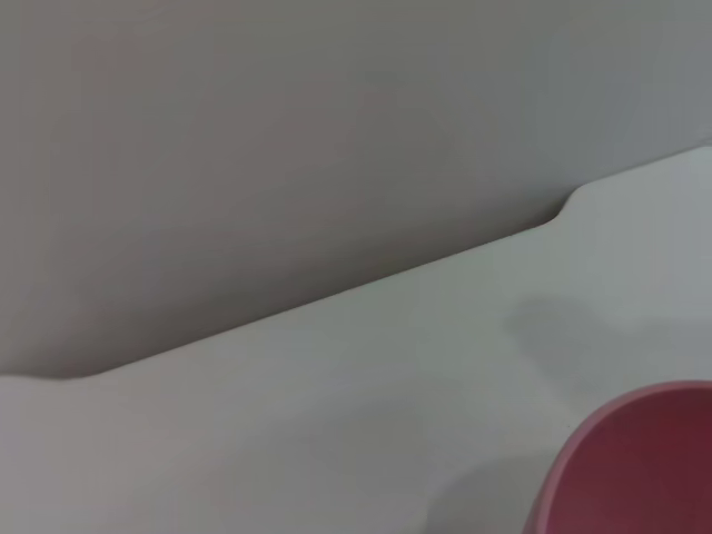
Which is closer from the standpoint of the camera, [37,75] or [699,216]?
[37,75]

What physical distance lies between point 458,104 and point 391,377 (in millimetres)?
162

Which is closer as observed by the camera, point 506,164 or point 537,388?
point 537,388

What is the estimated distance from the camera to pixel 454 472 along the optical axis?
33.2 cm

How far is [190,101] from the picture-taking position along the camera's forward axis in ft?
1.035

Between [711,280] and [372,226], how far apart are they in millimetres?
219

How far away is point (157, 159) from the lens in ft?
1.073

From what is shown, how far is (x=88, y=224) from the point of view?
33.3cm

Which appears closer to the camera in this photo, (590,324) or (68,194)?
(68,194)

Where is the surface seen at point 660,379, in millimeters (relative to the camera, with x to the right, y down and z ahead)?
(171, 61, 376)

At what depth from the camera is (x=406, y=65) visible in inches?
14.13

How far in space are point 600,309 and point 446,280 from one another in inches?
3.68

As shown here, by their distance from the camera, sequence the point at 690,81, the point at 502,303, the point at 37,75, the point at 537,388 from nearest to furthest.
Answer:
the point at 37,75, the point at 537,388, the point at 502,303, the point at 690,81

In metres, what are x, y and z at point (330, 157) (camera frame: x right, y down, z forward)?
(-0.010, -0.063, 0.376)

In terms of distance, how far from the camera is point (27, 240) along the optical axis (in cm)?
32.4

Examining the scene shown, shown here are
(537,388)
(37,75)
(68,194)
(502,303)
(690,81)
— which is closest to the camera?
(37,75)

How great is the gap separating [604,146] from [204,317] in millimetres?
304

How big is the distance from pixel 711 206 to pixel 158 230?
38.8 centimetres

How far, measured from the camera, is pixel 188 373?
373mm

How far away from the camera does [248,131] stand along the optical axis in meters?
0.341

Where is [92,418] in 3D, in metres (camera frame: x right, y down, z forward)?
(-0.131, 0.077, 0.350)

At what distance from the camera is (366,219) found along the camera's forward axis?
1.385 feet

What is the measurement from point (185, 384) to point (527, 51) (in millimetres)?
269
